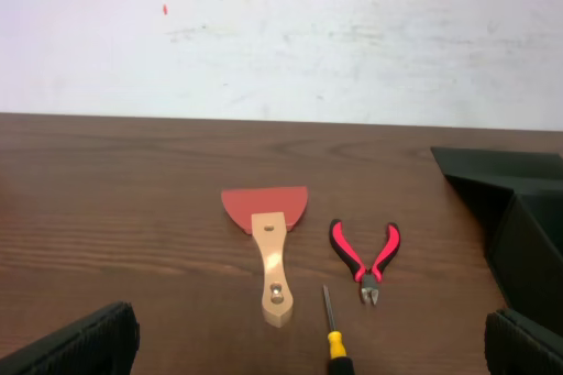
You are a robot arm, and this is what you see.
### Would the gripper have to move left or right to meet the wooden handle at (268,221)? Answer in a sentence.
The answer is left.

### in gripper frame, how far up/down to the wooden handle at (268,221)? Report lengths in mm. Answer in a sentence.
Shift 110 millimetres down.

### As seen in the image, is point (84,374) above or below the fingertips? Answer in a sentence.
Point (84,374) appears below the fingertips in the image.

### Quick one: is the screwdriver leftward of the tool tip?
No.

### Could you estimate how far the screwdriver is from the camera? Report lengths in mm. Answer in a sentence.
I'd say 240 millimetres.

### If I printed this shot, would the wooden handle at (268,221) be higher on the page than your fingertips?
Yes.

